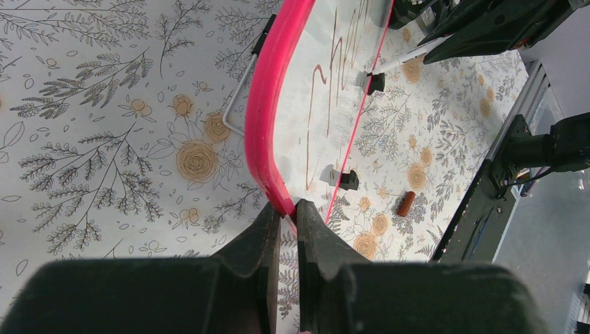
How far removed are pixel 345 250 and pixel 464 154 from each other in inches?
21.05

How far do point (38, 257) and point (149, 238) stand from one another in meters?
0.08

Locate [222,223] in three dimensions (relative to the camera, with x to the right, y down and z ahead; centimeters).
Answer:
(-7.3, 5.2, 29.6)

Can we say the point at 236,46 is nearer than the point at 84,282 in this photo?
No

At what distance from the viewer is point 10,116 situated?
0.725 ft

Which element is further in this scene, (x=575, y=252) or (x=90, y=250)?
(x=575, y=252)

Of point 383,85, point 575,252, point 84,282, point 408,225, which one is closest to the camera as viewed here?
point 84,282

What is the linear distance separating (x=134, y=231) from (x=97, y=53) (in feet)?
0.51

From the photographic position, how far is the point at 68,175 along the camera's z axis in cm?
23.5

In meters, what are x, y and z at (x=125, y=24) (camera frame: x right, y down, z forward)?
(-0.154, -0.131, 0.266)

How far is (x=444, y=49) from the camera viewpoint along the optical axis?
0.970 ft

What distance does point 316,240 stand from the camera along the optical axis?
90mm

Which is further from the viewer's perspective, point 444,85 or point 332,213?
point 444,85

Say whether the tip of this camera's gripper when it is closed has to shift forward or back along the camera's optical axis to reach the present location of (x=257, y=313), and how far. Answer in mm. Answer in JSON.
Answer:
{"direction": "back", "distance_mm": 91}

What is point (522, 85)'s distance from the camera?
68.1cm

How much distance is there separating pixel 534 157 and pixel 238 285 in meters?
0.69

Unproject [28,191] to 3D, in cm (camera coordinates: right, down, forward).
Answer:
(-20.1, 1.6, 22.2)

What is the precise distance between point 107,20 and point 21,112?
10.4cm

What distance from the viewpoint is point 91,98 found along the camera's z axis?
0.814 feet

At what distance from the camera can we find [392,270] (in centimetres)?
3.3

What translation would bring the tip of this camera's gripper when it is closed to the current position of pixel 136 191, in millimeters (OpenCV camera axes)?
(-138, -1, 110)

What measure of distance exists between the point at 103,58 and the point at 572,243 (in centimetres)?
102.9

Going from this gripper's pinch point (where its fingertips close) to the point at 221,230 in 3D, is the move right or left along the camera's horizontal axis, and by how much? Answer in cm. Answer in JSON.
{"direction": "left", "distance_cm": 7.2}

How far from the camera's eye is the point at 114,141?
254mm

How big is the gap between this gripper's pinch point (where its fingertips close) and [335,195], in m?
0.22

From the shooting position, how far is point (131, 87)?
0.866ft

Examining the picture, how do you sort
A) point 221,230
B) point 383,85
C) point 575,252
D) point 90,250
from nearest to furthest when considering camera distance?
point 90,250
point 221,230
point 383,85
point 575,252
